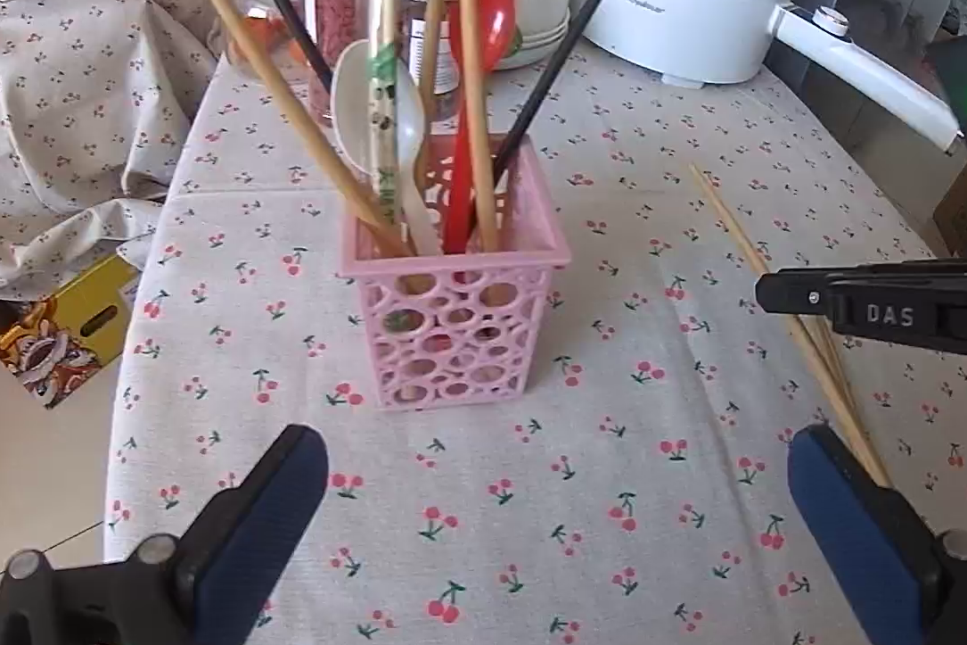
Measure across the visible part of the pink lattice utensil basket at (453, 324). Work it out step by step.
True span ≈ 7.6 cm
Edge pixels: (363, 314), (571, 253)
Apparent span = √((571 - 363)² + (314 - 253)²) = 217 px
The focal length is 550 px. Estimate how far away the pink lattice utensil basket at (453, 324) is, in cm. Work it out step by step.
Depth = focal length × true span / apparent span = 550 × 7.6 / 217 = 19.3 cm
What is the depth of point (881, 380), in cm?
30.0
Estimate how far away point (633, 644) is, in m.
0.184
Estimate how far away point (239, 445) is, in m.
0.209
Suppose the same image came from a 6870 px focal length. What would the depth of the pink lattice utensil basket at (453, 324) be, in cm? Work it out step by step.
Depth = focal length × true span / apparent span = 6870 × 7.6 / 217 = 240.6 cm
